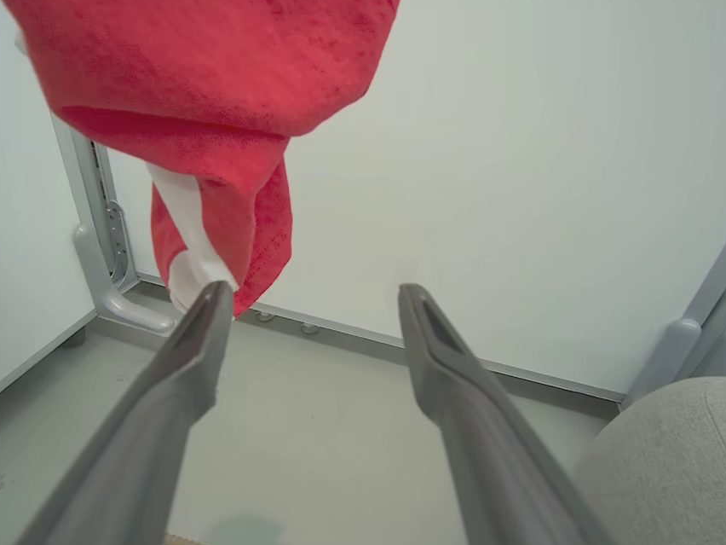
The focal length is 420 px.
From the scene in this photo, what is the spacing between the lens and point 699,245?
1.908ft

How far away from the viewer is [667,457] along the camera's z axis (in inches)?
14.13

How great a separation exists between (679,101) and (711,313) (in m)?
0.301

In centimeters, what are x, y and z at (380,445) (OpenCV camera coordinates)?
(2.6, 27.0, 66.7)

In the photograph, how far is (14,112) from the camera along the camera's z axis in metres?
0.486

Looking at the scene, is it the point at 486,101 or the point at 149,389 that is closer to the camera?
the point at 149,389

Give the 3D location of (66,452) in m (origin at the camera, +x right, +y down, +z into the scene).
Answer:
(-0.444, 0.274, 0.569)

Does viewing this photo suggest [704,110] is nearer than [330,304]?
Yes

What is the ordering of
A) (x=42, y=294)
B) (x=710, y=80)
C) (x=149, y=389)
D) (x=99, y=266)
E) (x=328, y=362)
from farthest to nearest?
1. (x=328, y=362)
2. (x=99, y=266)
3. (x=42, y=294)
4. (x=710, y=80)
5. (x=149, y=389)

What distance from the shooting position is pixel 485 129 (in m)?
0.563

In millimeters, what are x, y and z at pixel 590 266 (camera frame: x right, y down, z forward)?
(312, -9, 626)

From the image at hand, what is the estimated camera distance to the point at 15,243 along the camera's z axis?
53.1cm

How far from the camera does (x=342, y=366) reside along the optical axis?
0.799 m

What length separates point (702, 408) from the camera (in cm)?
37.1

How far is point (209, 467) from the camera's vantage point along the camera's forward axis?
0.591m

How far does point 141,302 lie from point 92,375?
0.713 ft

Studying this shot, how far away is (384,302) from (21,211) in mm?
581

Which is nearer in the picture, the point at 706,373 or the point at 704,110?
the point at 704,110

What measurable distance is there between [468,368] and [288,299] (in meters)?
0.715

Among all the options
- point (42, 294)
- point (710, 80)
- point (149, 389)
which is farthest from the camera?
point (42, 294)

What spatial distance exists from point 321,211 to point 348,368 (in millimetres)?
309

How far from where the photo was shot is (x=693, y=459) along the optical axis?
343mm

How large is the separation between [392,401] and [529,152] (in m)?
0.449
